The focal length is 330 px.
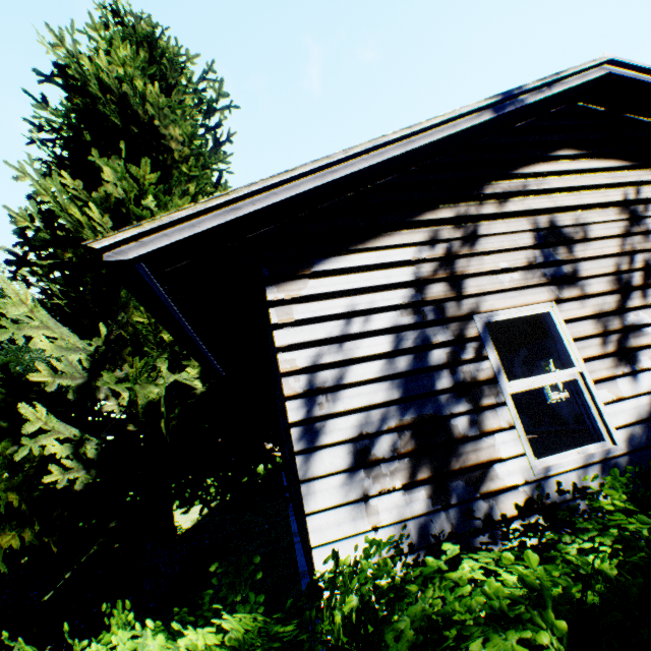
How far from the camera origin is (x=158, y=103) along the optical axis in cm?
984

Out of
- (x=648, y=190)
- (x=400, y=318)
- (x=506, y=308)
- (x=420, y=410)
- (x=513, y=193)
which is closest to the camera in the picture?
(x=420, y=410)

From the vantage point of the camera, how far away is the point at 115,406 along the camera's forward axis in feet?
23.4

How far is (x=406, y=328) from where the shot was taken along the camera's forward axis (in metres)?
3.30

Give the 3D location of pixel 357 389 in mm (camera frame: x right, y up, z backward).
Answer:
(297, -590, -3020)

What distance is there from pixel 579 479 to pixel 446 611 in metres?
2.59

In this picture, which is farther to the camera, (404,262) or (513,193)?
(513,193)

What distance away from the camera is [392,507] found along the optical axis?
107 inches

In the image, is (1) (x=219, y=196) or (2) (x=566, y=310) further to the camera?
(2) (x=566, y=310)

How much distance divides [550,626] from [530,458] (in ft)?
7.30

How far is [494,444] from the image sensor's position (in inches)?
119

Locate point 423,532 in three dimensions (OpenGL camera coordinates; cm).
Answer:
(81, -171, -269)

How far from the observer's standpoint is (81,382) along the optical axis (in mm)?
6621

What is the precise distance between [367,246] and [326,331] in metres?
1.11

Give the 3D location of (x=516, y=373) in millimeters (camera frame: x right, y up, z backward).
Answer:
(7988, -2024, -13633)

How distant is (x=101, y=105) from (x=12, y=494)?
10445 mm

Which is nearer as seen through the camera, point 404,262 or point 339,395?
point 339,395

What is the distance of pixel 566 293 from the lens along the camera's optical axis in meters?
3.74

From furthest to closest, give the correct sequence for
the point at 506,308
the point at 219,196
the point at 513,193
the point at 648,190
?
the point at 648,190
the point at 513,193
the point at 506,308
the point at 219,196

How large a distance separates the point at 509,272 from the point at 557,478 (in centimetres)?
215

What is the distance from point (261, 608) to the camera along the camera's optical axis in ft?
6.72

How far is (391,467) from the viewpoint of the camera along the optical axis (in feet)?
9.27

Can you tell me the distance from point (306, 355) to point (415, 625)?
6.82 feet
